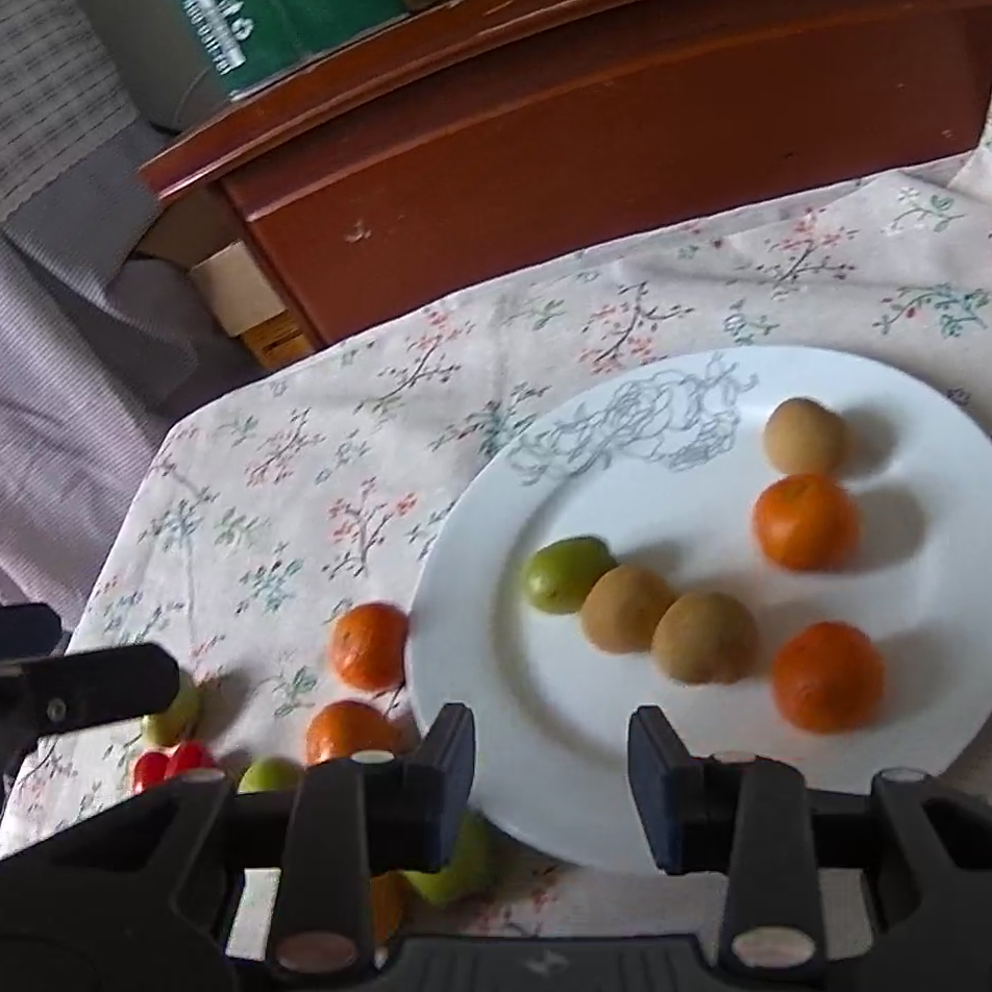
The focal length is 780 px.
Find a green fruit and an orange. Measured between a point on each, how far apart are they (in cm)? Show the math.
Green fruit: pixel (563, 571), depth ≈ 24.6 cm
Orange: pixel (828, 670), depth ≈ 18.1 cm
Gap in the image plane ≈ 6.8 cm
Depth gap = 24.6 − 18.1 = 6.5 cm
Distance = √(gap in the image plane² + depth gap²) = √(6.8² + 6.5²) = 9.4 cm
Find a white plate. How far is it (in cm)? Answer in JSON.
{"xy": [655, 464], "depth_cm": 28.7}
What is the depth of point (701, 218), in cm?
37.4
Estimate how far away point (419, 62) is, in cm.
30.4
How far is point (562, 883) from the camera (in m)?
0.200
